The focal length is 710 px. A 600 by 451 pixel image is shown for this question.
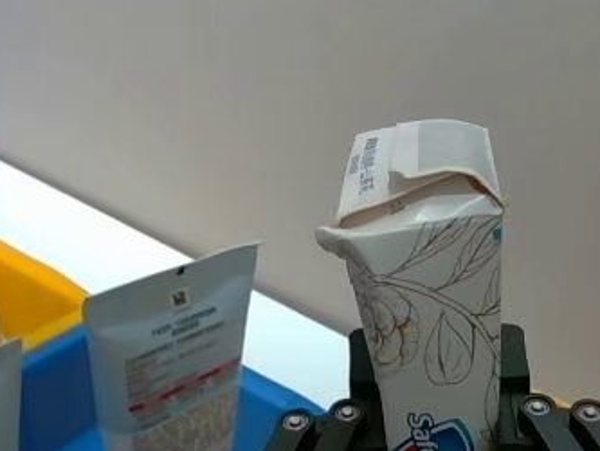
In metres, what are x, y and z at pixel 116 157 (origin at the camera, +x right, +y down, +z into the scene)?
(-0.148, -0.054, 0.619)

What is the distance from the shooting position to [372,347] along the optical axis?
0.146 metres

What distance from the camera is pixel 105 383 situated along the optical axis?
0.831 feet

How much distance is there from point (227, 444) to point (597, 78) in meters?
0.258

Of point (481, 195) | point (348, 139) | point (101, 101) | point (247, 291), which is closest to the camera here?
point (481, 195)

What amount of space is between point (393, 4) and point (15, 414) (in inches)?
11.75

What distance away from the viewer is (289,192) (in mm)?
520

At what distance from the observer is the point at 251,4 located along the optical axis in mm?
478

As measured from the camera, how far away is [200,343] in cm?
26.9

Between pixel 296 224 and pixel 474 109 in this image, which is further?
pixel 296 224

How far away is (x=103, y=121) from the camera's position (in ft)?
2.007

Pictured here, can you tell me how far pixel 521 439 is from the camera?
14.5cm

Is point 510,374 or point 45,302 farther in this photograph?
point 45,302

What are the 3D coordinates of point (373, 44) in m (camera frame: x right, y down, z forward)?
(0.046, -0.109, 0.433)

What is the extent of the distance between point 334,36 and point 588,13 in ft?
0.520

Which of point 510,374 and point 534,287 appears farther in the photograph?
point 534,287

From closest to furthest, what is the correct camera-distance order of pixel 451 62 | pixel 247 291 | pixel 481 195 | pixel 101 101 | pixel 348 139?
1. pixel 481 195
2. pixel 247 291
3. pixel 451 62
4. pixel 348 139
5. pixel 101 101

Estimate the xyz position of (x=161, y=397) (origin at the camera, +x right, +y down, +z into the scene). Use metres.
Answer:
(-0.049, 0.063, 0.265)

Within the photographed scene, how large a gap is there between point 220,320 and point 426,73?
217 millimetres

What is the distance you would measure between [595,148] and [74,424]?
1.068 ft

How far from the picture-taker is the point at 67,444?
40.9 centimetres

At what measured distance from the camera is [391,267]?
0.138 metres

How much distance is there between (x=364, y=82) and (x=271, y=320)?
20.5cm
